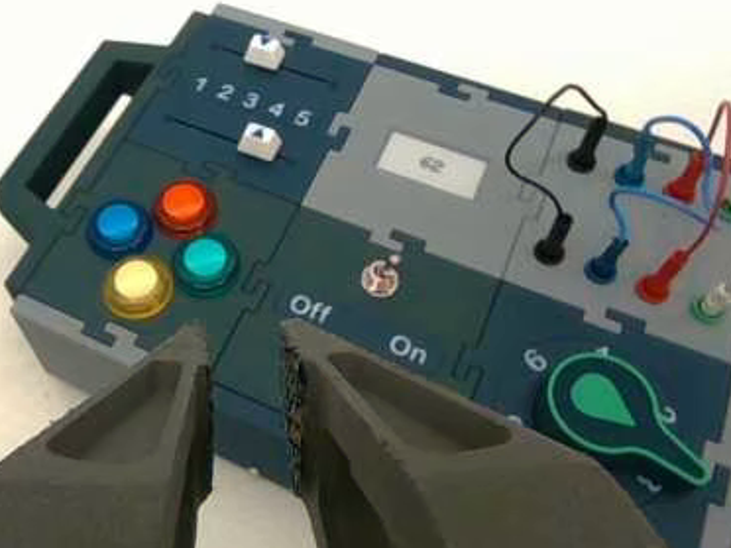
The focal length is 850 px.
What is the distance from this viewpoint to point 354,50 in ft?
1.536

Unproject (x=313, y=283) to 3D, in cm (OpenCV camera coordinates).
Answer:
(-2.5, 0.4, 39.7)

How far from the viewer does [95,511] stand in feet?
0.249

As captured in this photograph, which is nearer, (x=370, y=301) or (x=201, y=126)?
(x=370, y=301)

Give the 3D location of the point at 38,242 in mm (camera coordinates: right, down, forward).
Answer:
(-158, -15, 393)

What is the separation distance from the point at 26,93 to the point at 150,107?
6.44 inches

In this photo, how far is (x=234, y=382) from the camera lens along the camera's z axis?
37.1 centimetres

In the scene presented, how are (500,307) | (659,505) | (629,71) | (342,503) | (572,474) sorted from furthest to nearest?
1. (629,71)
2. (500,307)
3. (659,505)
4. (342,503)
5. (572,474)

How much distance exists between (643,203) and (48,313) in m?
0.284

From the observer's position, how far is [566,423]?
13.99 inches

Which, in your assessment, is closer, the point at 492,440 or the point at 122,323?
the point at 492,440

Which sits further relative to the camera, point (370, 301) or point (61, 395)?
point (61, 395)

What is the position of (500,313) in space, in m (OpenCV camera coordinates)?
(0.057, 0.017, 0.399)

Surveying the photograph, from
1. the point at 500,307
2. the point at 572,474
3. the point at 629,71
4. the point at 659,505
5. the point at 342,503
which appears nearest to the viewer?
the point at 572,474

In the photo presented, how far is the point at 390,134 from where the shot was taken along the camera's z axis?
1.454 feet

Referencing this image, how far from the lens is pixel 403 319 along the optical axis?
0.393 metres

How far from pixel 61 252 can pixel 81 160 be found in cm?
10.4

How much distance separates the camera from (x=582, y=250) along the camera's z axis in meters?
0.419

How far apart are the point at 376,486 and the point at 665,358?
0.327 meters

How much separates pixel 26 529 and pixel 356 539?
0.052 m

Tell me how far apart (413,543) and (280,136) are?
368 millimetres

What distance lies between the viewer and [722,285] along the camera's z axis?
40.0 cm

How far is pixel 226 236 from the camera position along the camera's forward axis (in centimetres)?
40.2
